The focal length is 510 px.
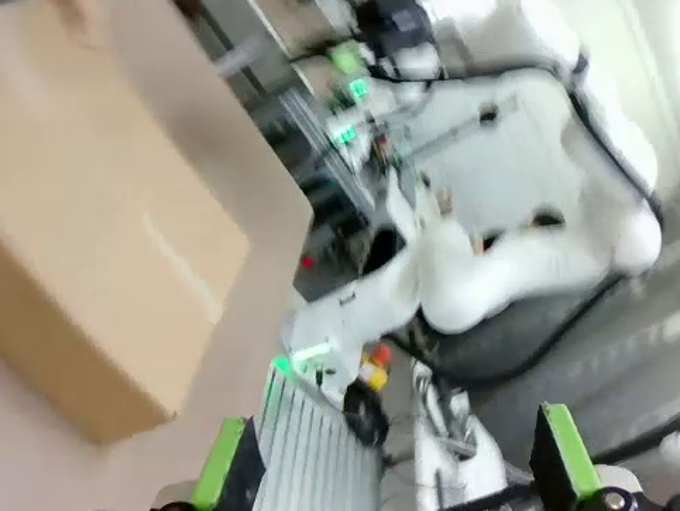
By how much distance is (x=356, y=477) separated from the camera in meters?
0.934

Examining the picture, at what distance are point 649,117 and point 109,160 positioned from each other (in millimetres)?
3427

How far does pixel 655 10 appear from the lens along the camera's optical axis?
2.195 meters

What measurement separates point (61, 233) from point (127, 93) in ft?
0.677

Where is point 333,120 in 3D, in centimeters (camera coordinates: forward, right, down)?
(186.1, -2.6, -50.1)

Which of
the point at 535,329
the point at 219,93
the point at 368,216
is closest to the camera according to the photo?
the point at 219,93

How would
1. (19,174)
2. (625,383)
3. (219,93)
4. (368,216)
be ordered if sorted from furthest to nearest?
(625,383) > (368,216) > (219,93) > (19,174)

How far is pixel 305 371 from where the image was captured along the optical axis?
37.34 inches

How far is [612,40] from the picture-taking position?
2.627 meters

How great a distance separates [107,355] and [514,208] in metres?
3.463

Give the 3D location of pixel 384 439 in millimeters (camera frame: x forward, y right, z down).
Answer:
(1081, 97, 407)

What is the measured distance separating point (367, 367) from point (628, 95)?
2802 millimetres

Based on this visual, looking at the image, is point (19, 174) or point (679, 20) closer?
point (19, 174)

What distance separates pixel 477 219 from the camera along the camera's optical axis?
11.554 ft

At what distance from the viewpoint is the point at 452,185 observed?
11.105ft

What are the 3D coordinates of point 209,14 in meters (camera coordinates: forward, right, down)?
(2.814, -0.801, -1.461)

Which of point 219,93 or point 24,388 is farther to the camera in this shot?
point 219,93

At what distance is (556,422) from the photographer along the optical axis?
0.400 feet

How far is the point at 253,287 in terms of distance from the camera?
2.346ft

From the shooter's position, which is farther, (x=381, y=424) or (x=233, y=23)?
(x=233, y=23)

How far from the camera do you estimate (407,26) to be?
564 mm

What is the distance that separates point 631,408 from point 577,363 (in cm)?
48.9

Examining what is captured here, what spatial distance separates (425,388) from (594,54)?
8.423 ft
